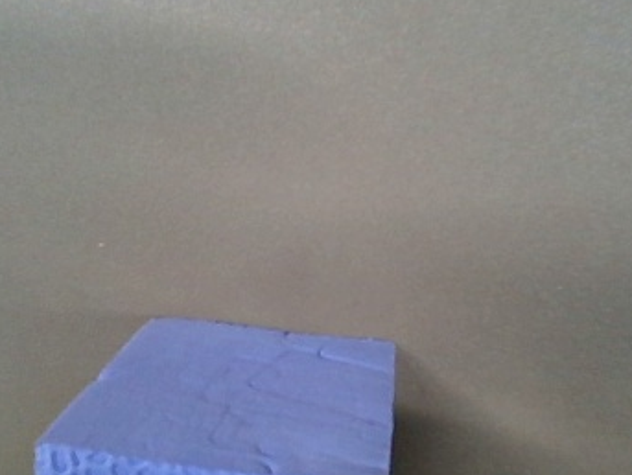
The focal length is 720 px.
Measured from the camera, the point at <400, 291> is 16.6 centimeters away.
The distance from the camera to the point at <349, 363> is 15.6 centimeters.
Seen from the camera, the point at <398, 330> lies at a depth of 16.8 centimeters.
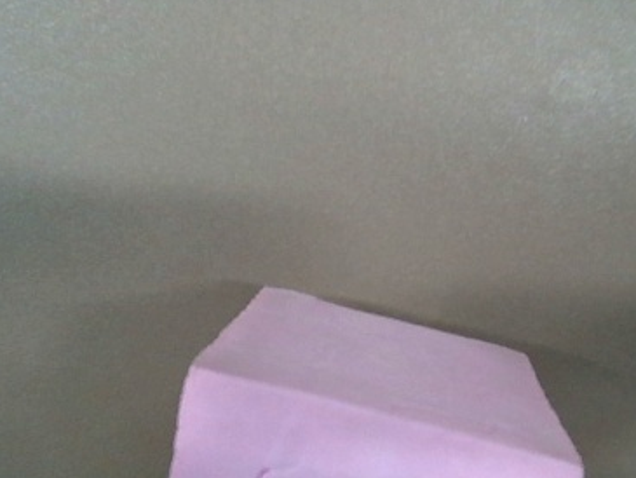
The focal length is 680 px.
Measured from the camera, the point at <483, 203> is 17.7 centimeters away.
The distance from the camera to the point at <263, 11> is 17.4 centimeters.
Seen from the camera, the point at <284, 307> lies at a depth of 16.0 centimeters.
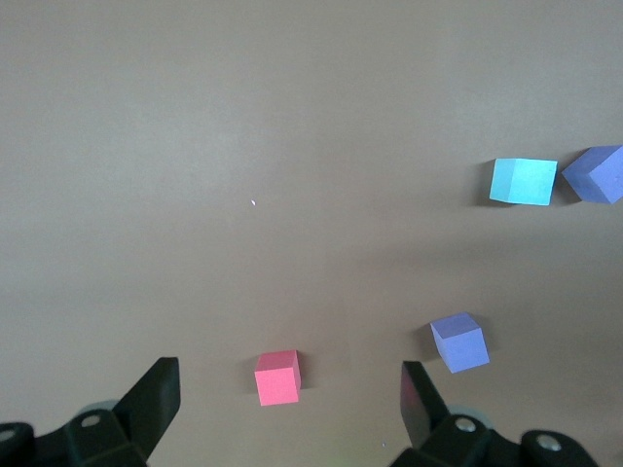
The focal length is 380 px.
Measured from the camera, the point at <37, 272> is 61.1 centimeters away.
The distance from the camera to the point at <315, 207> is 58.7 centimeters.
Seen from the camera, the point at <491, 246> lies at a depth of 59.7 centimeters.
